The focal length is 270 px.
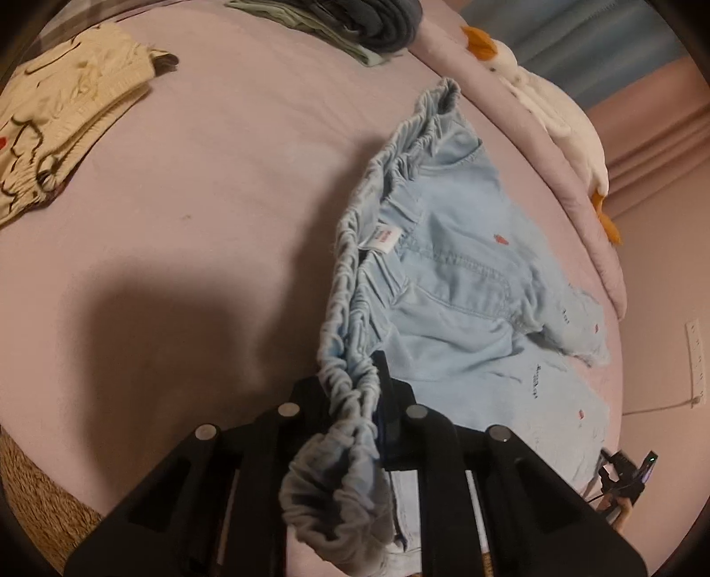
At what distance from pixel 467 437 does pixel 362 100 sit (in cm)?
26.3

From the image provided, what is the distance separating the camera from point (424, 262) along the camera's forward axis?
0.162m

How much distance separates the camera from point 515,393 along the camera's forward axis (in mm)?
186

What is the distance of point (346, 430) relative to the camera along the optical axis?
6.9cm

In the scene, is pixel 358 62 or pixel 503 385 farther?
pixel 358 62

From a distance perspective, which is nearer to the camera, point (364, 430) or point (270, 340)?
point (364, 430)

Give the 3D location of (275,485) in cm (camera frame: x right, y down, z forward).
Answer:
(-1.9, 4.7, 5.1)

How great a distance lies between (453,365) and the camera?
151 mm

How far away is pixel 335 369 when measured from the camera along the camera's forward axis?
0.285 feet

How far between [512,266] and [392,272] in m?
0.111

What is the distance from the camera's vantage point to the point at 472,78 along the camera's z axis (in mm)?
379

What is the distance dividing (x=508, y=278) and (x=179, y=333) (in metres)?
0.198

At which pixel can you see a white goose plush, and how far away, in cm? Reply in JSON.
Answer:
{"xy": [550, 106], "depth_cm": 50.7}

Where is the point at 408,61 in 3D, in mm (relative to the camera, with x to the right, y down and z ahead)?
(89, -392, 340)

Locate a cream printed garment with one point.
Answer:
[58,119]

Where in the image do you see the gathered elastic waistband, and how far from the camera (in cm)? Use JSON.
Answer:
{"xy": [350, 284], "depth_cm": 9.9}

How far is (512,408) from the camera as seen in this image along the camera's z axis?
0.587 ft

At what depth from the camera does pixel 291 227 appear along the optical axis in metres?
0.132

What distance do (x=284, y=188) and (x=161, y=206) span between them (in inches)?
2.61

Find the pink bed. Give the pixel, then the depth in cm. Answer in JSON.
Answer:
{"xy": [213, 187], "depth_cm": 11.6}

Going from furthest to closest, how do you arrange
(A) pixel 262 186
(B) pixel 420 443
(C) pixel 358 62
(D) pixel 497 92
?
(D) pixel 497 92 → (C) pixel 358 62 → (A) pixel 262 186 → (B) pixel 420 443
